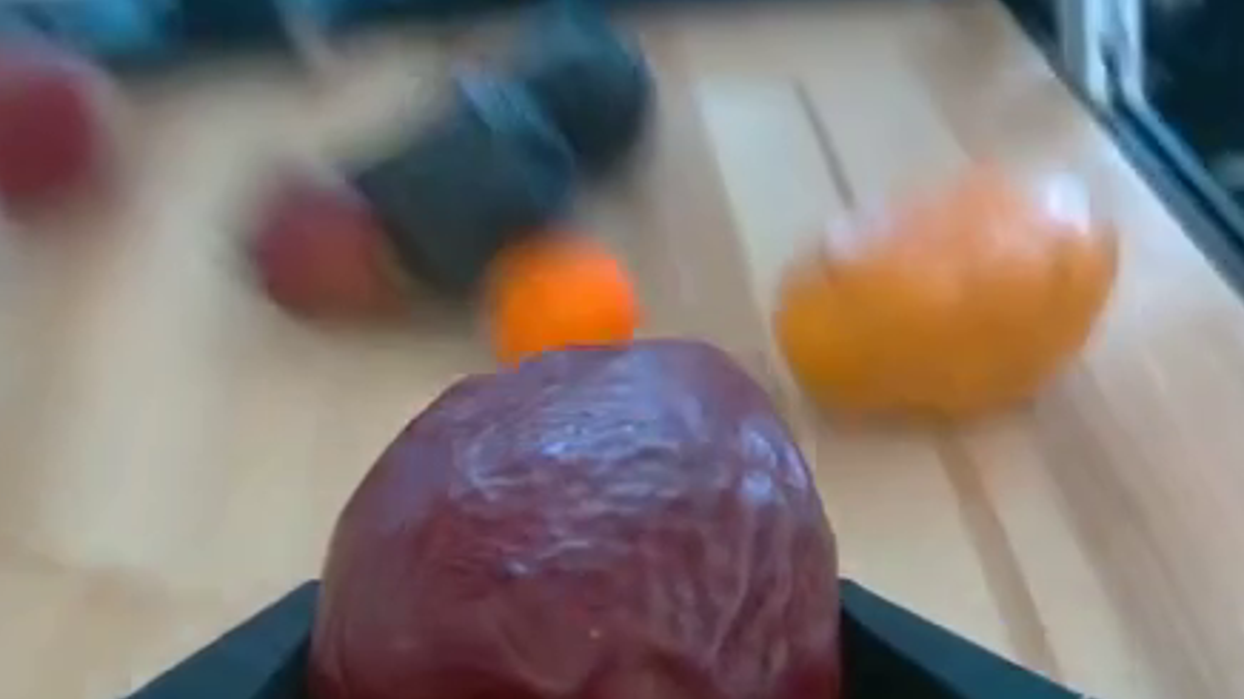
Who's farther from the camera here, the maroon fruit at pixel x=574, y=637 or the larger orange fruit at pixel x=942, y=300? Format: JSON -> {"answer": "larger orange fruit"}
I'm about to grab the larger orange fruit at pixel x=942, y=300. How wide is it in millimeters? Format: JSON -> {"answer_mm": 60}
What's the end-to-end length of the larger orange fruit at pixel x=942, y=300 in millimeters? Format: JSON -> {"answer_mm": 86}
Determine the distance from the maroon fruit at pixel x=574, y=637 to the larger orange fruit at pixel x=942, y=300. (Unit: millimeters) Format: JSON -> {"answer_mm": 176}
